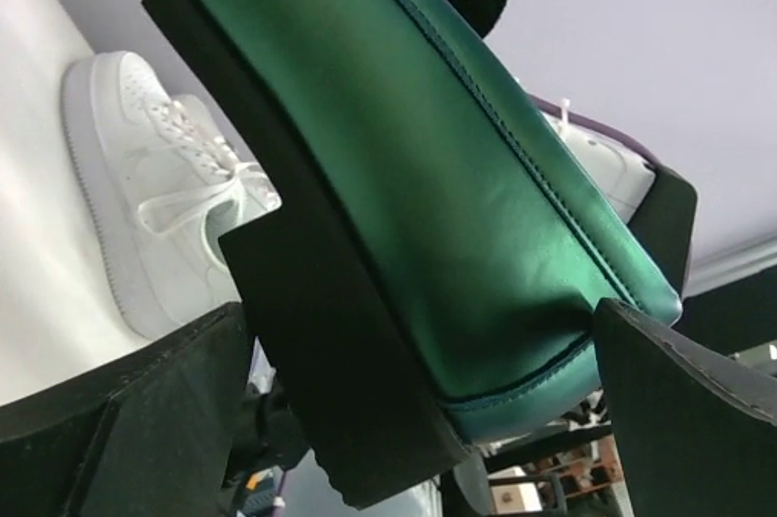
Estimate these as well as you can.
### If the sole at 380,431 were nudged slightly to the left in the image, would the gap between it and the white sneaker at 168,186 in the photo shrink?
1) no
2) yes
2

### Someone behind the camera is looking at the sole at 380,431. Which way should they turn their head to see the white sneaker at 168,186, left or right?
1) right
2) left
2

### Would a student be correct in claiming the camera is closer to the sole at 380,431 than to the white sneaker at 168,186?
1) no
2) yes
2

